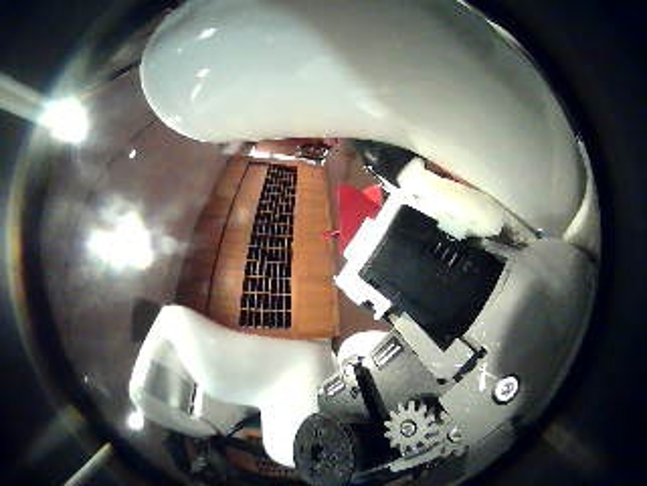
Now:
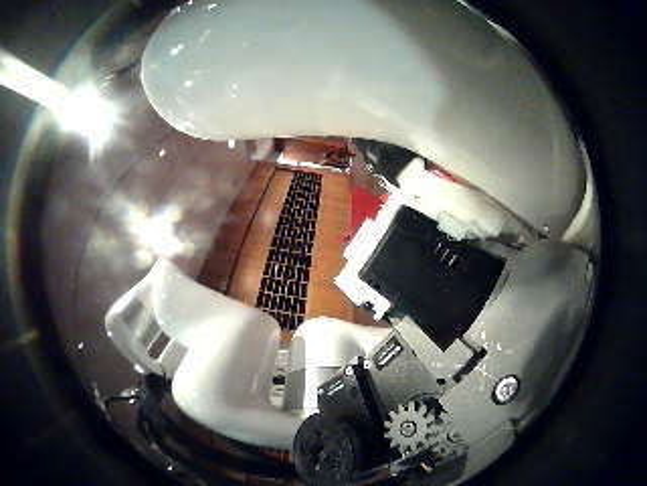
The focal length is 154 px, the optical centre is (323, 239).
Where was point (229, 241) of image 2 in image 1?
[207, 242]
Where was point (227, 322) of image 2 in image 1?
[303, 368]
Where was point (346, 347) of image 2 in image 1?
hidden
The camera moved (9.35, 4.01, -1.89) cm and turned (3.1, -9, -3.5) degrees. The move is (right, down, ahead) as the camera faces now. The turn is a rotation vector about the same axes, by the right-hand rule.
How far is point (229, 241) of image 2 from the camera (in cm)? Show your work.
In image 1: (207, 242)
Lens distortion: too large to triangulate
Estimated depth ≈ 312.9 cm
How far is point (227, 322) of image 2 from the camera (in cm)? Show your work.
In image 1: (303, 368)
Lens distortion: too large to triangulate
Estimated depth ≈ 13.4 cm
